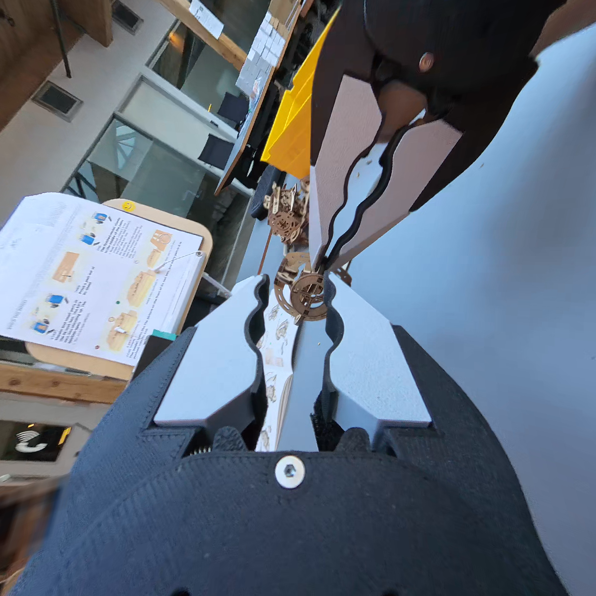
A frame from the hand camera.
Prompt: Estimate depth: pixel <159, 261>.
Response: 51.0 centimeters.

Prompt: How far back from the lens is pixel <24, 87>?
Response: 329.2 centimeters.

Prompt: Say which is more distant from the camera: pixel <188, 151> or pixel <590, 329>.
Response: Pixel <188, 151>.

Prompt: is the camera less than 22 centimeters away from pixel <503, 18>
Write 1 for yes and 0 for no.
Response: 1

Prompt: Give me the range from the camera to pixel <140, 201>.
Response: 397.5 centimeters.

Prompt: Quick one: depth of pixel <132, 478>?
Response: 5.3 centimeters.

